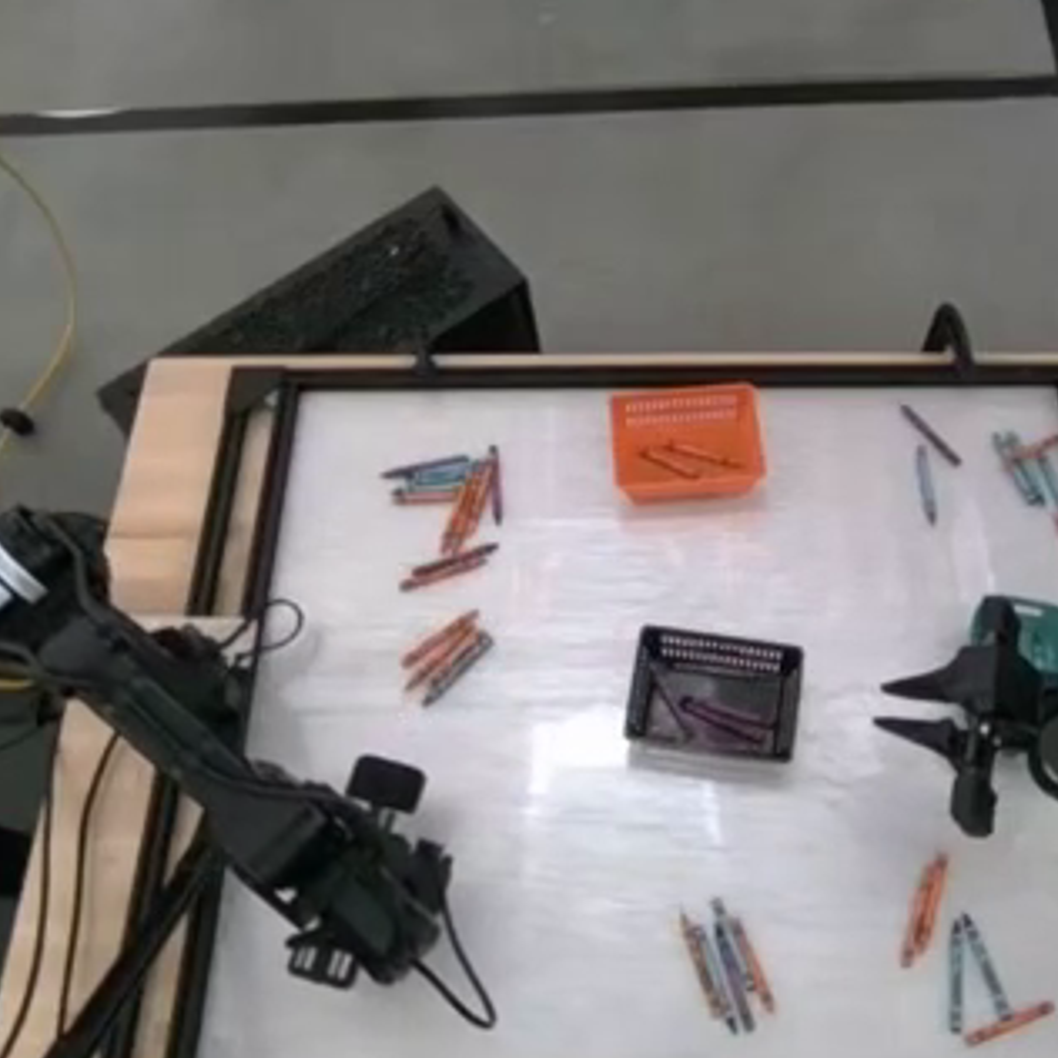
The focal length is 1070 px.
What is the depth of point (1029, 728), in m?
0.76
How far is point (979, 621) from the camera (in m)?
0.83
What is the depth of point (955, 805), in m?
0.76
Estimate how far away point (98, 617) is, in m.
0.66
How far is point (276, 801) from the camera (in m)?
0.71
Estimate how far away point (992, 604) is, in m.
0.83
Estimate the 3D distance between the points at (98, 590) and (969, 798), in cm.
60.1
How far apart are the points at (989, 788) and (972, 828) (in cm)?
3.2
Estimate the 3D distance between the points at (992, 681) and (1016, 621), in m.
0.12
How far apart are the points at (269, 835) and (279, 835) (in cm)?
0.6
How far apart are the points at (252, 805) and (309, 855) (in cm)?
5.3
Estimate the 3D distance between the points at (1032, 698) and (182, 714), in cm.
58.0
